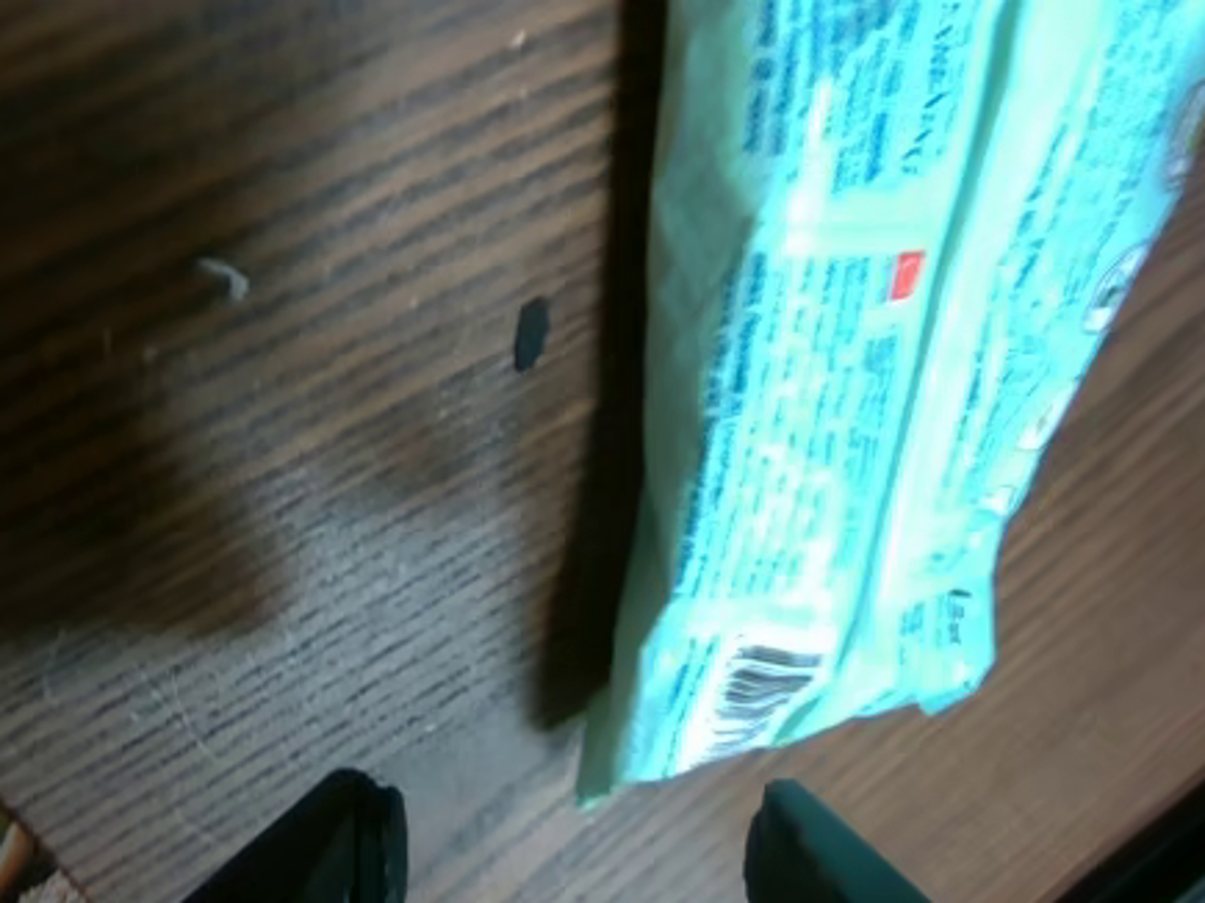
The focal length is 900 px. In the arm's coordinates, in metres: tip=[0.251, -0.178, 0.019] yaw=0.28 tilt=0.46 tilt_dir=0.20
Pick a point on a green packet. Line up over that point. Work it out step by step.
Green packet: at (926, 150)
Where the gripper would land: (453, 647)
Offset right in the picture ~ 0.044 m
Offset up in the picture ~ 0.064 m
Picture right, in the arm's axes = (cos(yaw), sin(yaw)) = (cos(0.28), sin(0.28)) = (0.961, 0.276)
Picture up, in the arm's axes = (-sin(yaw), cos(yaw)) = (-0.276, 0.961)
Move = offset right * picture right + offset up * picture up = 0.044 * (0.961, 0.276) + 0.064 * (-0.276, 0.961) = (0.025, 0.074) m
Target = tip + move = (0.251, -0.178) + (0.025, 0.074) = (0.276, -0.104) m
Length of the move = sqrt(0.025**2 + 0.074**2) = 0.078 m
Lined up already (within 0.02 m)? 0.078 >= 0.02, so no
